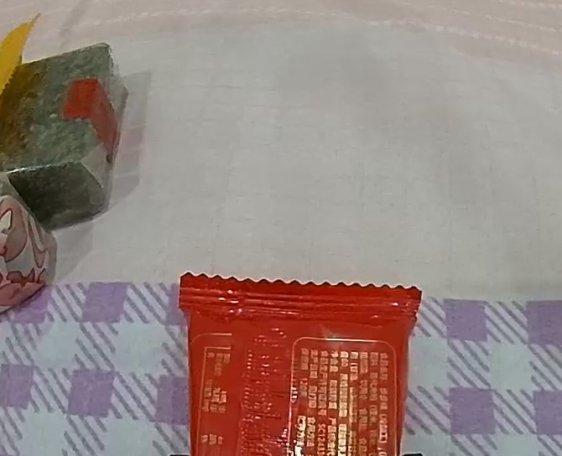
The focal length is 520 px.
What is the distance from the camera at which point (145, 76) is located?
189 mm

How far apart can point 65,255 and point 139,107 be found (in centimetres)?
6.2

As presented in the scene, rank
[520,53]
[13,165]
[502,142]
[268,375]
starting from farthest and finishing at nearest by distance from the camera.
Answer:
1. [520,53]
2. [502,142]
3. [13,165]
4. [268,375]

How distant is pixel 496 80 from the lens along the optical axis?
18.4 cm

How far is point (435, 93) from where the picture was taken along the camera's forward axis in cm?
17.9

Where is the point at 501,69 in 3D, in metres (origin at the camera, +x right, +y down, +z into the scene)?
(0.086, -0.067, 0.188)

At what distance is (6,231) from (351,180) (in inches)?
3.93

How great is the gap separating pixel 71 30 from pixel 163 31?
47 millimetres

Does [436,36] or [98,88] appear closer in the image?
[98,88]

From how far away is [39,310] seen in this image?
0.453 feet

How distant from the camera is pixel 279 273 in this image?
141 mm

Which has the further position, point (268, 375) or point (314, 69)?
point (314, 69)

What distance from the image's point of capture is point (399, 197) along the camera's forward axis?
0.154m

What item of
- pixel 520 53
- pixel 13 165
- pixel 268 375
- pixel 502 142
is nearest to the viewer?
pixel 268 375

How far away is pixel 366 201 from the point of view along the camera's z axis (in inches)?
6.04

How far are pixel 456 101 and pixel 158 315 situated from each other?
0.126 meters

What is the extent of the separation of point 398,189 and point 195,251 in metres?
0.063

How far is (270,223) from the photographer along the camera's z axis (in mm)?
150

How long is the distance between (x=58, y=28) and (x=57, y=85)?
0.082 meters

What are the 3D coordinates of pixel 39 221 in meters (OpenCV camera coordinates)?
(-0.076, -0.005, 0.151)

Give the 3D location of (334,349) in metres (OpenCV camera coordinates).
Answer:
(0.012, 0.028, 0.115)

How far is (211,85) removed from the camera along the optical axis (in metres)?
0.183

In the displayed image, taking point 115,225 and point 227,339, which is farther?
point 115,225
